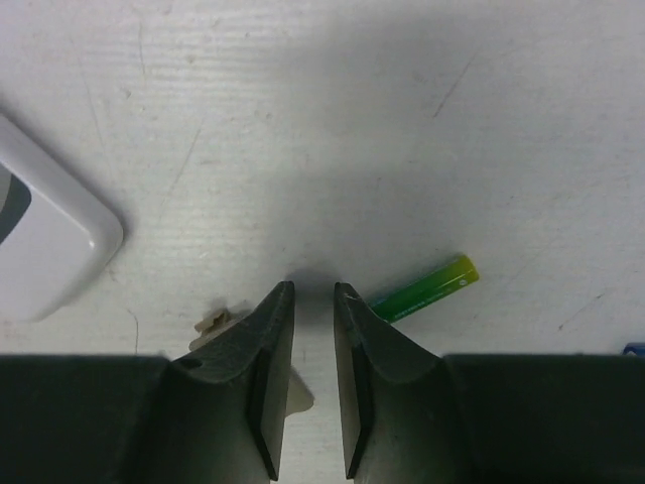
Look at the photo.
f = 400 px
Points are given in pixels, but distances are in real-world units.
**Question:** Estimate the distance that separates the spot at <408, 136> and the spot at <449, 92>. Write numbers in words.
**Answer:** two centimetres

**Question:** Estimate the distance that separates the spot at <369, 195> and the spot at <230, 29>. Write numbers in words.
**Answer:** seven centimetres

**Question:** Estimate the distance that separates the spot at <587, 220> and the spot at <195, 299>. Write numbers in words.
**Answer:** fifteen centimetres

